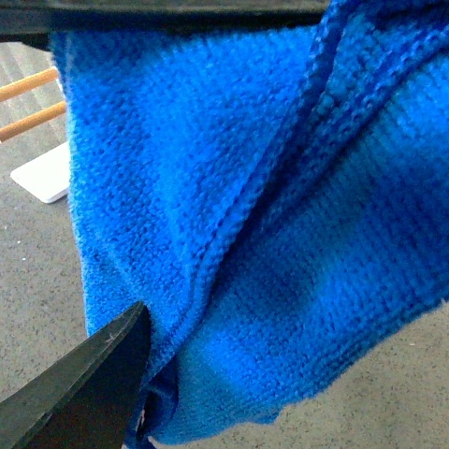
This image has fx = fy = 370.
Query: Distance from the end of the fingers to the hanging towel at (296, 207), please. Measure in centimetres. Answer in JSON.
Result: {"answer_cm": 3.9}
